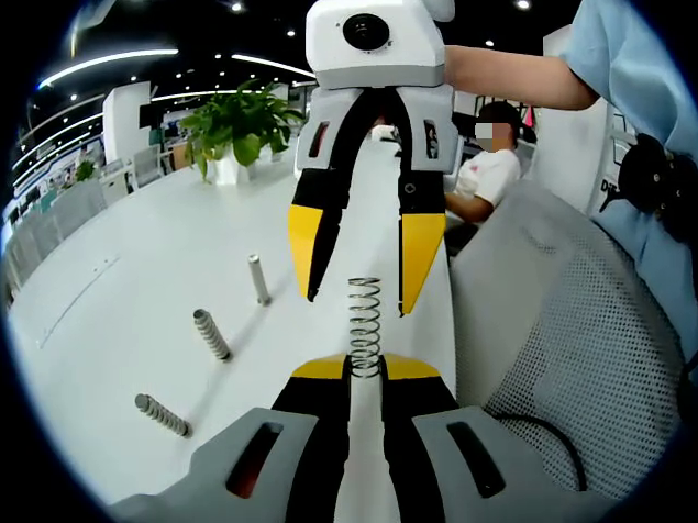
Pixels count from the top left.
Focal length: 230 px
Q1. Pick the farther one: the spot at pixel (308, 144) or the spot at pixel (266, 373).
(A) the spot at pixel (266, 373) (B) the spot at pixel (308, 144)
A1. A

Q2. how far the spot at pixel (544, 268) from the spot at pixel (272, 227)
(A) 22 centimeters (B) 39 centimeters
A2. B

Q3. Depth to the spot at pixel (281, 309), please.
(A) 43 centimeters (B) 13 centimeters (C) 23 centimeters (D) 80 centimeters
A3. C

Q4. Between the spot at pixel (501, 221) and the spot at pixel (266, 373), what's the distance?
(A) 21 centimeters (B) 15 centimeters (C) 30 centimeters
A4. C

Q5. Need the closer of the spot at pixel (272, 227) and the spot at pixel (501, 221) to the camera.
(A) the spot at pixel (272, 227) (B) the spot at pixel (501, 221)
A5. B

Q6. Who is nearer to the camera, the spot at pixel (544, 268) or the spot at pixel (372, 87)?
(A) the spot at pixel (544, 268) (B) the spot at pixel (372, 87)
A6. B

